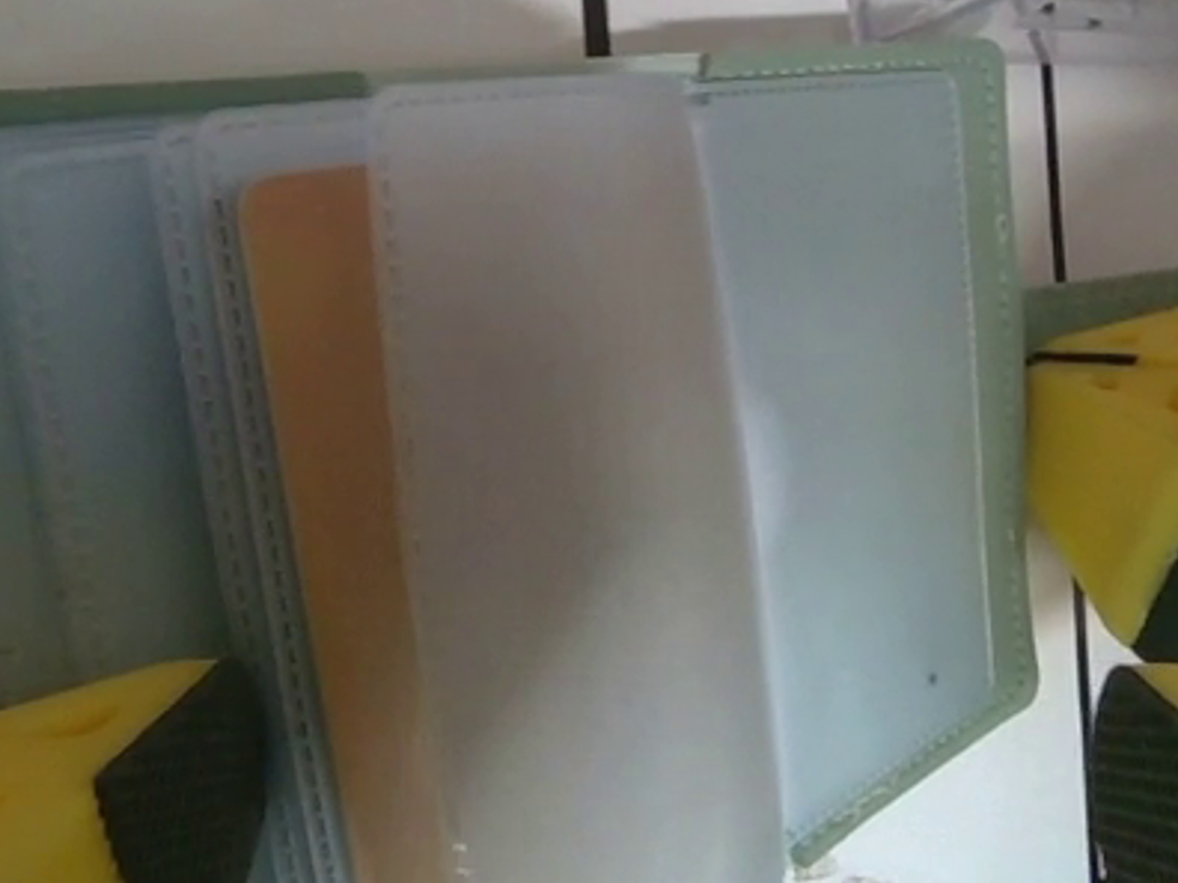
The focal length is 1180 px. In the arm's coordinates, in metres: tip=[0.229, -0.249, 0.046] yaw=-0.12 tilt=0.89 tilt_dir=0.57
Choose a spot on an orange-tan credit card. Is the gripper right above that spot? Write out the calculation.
Orange-tan credit card: pixel (304, 521)
Spot straight below the gripper: (566, 682)
Gap right in the picture ~ -0.024 m
Gap up in the picture ~ 0.016 m
Picture right, in the arm's axes = (cos(yaw), sin(yaw)) = (cos(-0.12), sin(-0.12)) = (0.993, -0.120)
Picture up, in the arm's axes = (-sin(yaw), cos(yaw)) = (0.120, 0.993)
Move = gap right * picture right + gap up * picture up = -0.024 * (0.993, -0.120) + 0.016 * (0.120, 0.993) = (-0.022, 0.019) m
New position = tip + move = (0.229, -0.249) + (-0.022, 0.019) = (0.207, -0.230) m
Distance to move = sqrt((-0.022)**2 + 0.019**2) = 0.029 m
Lined up (within 0.02 m)? 0.029 >= 0.02, so no
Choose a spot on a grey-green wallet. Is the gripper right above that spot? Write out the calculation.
Grey-green wallet: pixel (861, 462)
Spot straight below the gripper: (566, 682)
Gap right in the picture ~ 0.060 m
Gap up in the picture ~ 0.015 m
Picture right, in the arm's axes = (cos(yaw), sin(yaw)) = (cos(-0.12), sin(-0.12)) = (0.993, -0.120)
Picture up, in the arm's axes = (-sin(yaw), cos(yaw)) = (0.120, 0.993)
Move = gap right * picture right + gap up * picture up = 0.060 * (0.993, -0.120) + 0.015 * (0.120, 0.993) = (0.061, 0.008) m
New position = tip + move = (0.229, -0.249) + (0.061, 0.008) = (0.290, -0.241) m
Distance to move = sqrt(0.061**2 + 0.008**2) = 0.062 m
Lined up (within 0.02 m)? 0.062 >= 0.02, so no
